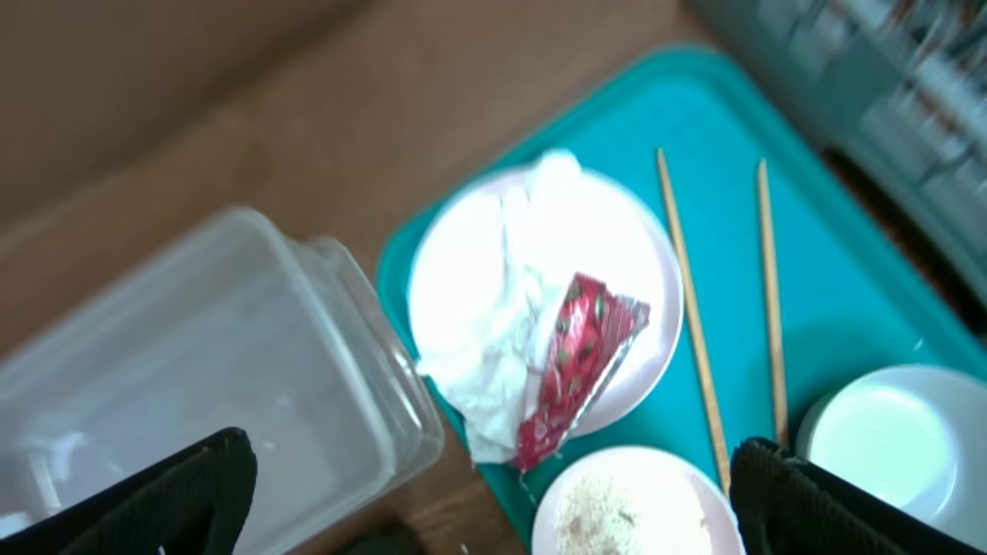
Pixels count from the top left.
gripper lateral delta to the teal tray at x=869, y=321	25 centimetres right
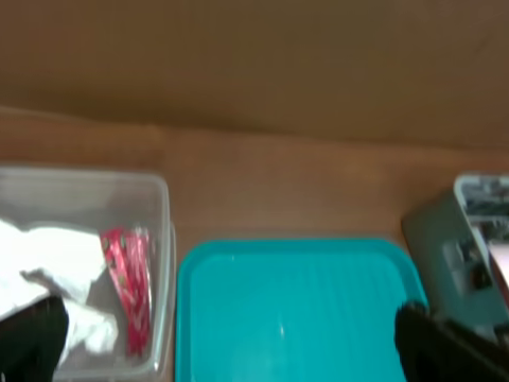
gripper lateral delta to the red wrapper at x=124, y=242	12 centimetres left
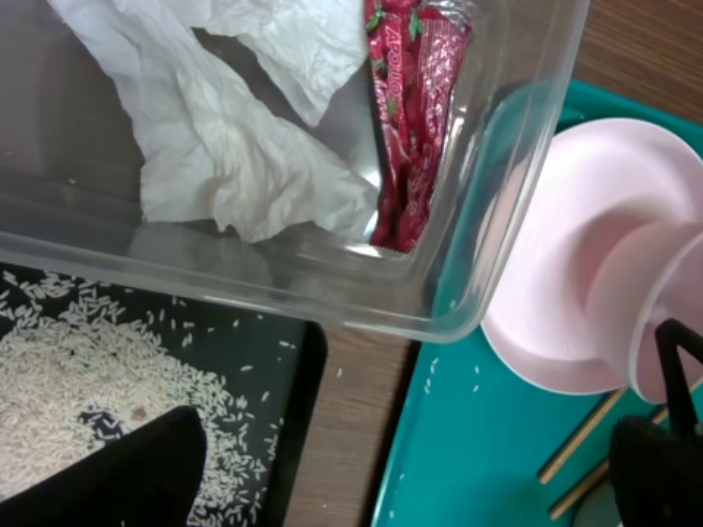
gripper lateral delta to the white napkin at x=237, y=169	9 centimetres left
